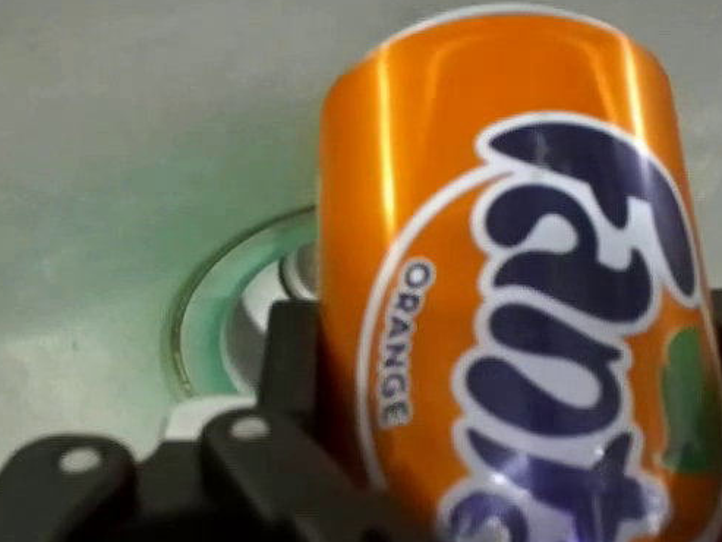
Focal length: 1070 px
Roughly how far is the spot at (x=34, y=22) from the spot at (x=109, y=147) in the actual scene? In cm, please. 3.6
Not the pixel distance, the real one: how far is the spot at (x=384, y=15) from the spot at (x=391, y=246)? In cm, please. 9.4
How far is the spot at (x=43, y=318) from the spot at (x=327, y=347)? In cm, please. 15.0
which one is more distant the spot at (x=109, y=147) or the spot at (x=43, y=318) spot at (x=43, y=318)
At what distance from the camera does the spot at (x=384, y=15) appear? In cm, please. 22.1
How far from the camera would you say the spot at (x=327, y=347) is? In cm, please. 14.9
